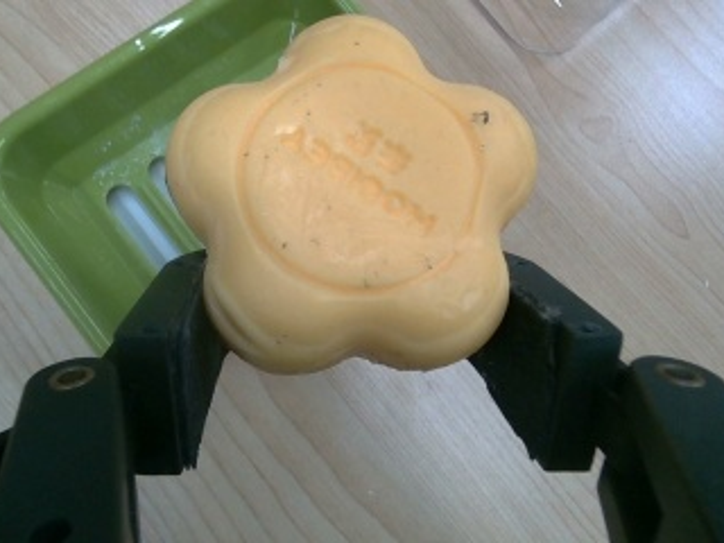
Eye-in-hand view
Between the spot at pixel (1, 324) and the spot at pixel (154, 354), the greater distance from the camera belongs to the spot at pixel (1, 324).
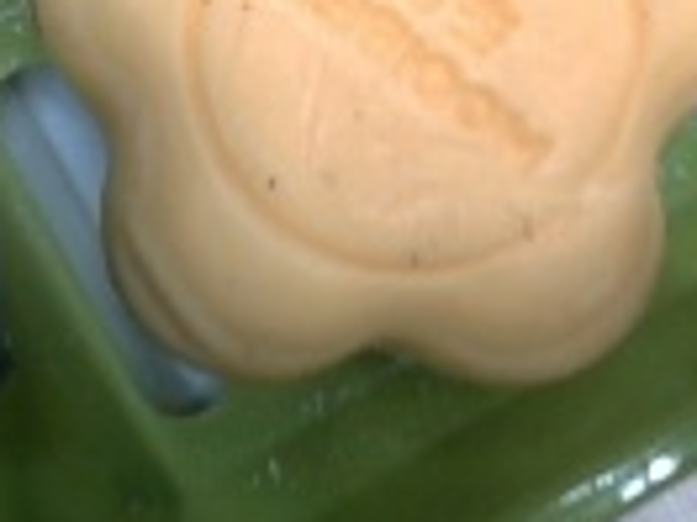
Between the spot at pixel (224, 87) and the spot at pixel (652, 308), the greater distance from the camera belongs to the spot at pixel (652, 308).
